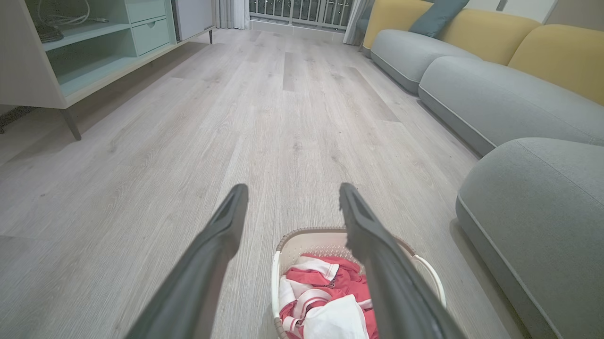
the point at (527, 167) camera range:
52.0 centimeters
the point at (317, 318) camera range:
40.8 centimeters
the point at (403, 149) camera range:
115.4 centimeters
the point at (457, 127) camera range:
131.9 centimeters
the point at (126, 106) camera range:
114.5 centimeters
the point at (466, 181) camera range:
68.7 centimeters
